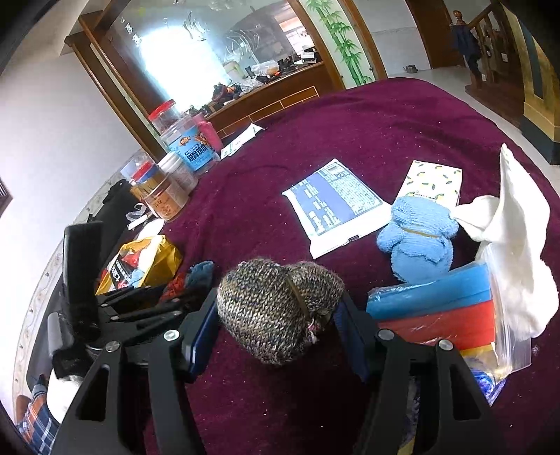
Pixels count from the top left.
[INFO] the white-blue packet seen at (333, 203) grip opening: 7.7 centimeters
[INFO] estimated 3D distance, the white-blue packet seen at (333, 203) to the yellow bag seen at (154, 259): 24.1 centimeters
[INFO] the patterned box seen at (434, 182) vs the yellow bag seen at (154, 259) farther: The yellow bag
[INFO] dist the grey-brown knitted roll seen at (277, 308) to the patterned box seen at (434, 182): 16.6 centimeters
